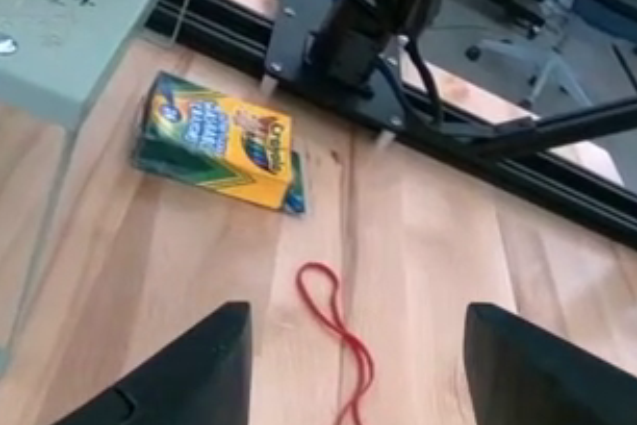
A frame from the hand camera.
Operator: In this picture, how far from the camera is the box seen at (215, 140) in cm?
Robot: Approx. 43.4 cm
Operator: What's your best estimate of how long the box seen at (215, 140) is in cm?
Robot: Approx. 10.4 cm
